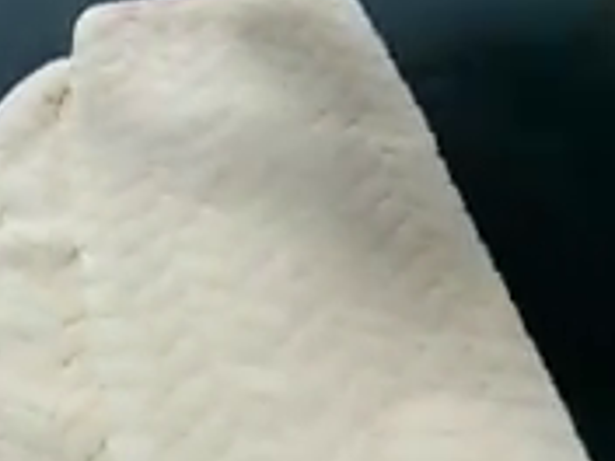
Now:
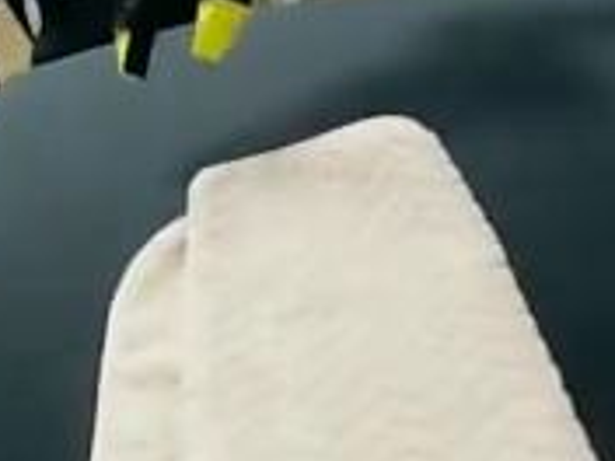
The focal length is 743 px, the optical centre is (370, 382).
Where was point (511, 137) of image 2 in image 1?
[413, 13]
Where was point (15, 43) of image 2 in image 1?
out of view
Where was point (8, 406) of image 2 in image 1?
out of view
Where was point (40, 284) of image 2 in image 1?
out of view
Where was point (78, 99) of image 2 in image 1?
out of view
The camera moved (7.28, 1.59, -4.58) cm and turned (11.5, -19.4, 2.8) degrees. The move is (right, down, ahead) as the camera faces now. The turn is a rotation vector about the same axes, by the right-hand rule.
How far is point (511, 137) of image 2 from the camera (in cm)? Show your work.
Match in image 1: (413, 13)
Lens distortion: too large to triangulate
Depth by eye ~ 50.0 cm
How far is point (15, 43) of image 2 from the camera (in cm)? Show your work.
Match in image 1: out of view, so can't triangulate
Depth by eye ~ 266.0 cm
